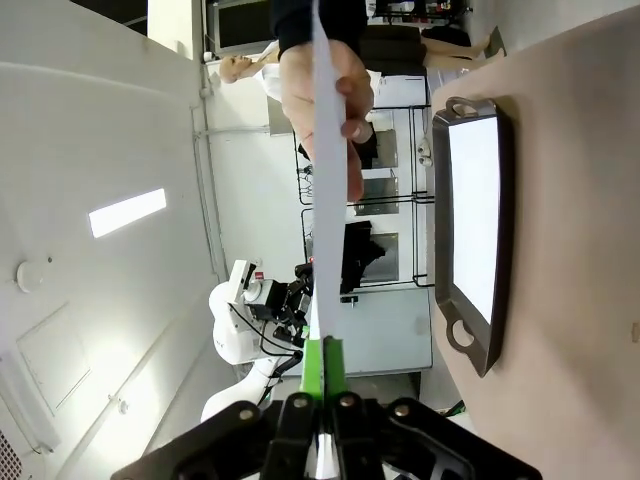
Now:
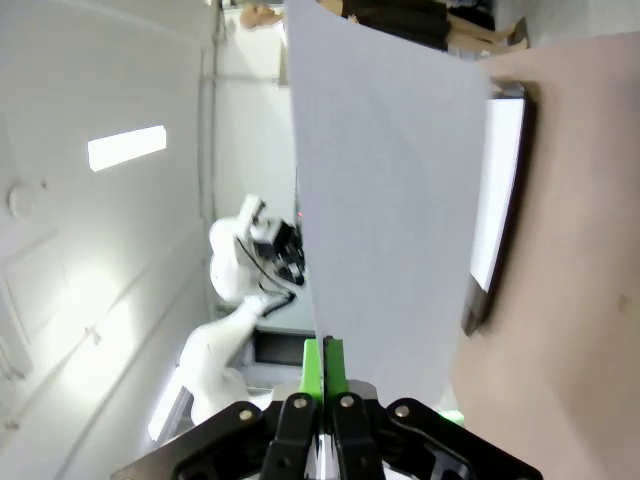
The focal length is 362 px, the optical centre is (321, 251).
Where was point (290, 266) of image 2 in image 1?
[289, 327]
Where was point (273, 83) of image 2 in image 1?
[265, 132]
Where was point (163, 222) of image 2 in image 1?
[175, 283]
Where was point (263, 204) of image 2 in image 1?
[253, 266]
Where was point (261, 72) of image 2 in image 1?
[251, 122]
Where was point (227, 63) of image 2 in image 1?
[217, 117]
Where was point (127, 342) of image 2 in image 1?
[153, 406]
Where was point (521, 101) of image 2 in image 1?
[495, 119]
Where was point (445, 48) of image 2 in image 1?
[424, 73]
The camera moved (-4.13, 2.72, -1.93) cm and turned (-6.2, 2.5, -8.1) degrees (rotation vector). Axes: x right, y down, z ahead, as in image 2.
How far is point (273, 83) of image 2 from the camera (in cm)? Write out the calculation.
Same point in image 1: (265, 132)
Lens distortion: too large to triangulate
Estimated depth ≈ 427.1 cm
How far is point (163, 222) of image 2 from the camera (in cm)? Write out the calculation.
Same point in image 1: (175, 283)
Lens distortion: too large to triangulate
Estimated depth ≈ 344.3 cm
